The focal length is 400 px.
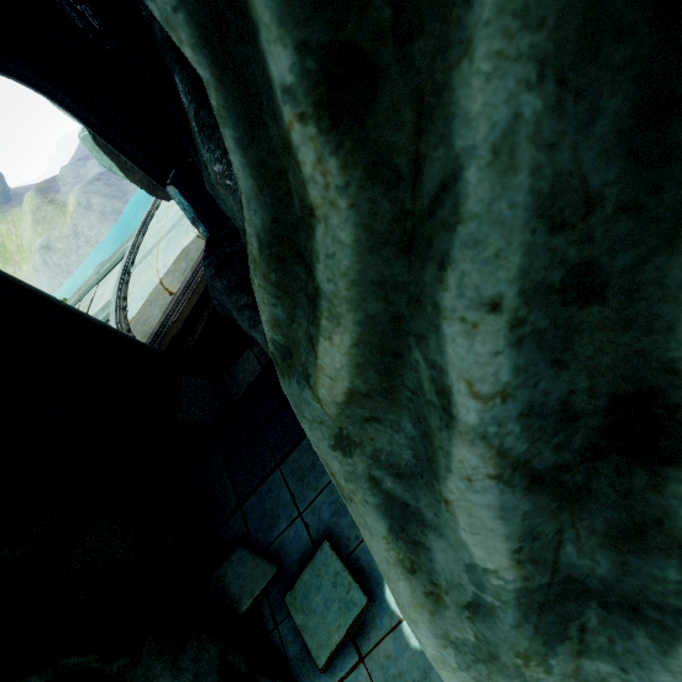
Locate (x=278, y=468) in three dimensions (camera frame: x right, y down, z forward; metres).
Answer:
(-0.87, 1.76, 5.47)

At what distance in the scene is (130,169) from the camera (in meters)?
7.28

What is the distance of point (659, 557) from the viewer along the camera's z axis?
640 millimetres

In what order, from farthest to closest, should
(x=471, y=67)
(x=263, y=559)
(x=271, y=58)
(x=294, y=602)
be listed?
(x=263, y=559) > (x=294, y=602) > (x=271, y=58) > (x=471, y=67)

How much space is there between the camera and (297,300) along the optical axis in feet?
2.65

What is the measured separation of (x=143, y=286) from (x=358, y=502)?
10.7 m

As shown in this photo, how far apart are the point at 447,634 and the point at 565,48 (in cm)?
106

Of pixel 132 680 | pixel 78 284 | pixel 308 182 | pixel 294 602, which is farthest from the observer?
pixel 78 284

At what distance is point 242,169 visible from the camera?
71 cm

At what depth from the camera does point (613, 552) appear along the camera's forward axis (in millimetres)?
691

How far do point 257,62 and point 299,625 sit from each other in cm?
483

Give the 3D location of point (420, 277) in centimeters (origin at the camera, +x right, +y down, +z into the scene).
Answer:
(12, -9, 58)

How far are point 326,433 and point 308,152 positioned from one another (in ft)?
2.10

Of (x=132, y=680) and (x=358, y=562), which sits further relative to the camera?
(x=358, y=562)

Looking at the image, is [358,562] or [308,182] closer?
[308,182]

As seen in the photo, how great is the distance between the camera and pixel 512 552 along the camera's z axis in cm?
72

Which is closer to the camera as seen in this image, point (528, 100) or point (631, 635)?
point (528, 100)

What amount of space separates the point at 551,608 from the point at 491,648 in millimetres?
172

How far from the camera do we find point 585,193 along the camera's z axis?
46cm

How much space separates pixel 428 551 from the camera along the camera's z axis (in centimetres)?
88

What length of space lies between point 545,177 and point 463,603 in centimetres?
83

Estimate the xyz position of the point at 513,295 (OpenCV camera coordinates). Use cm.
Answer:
(22, -6, 51)

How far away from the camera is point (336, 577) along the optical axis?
408 centimetres
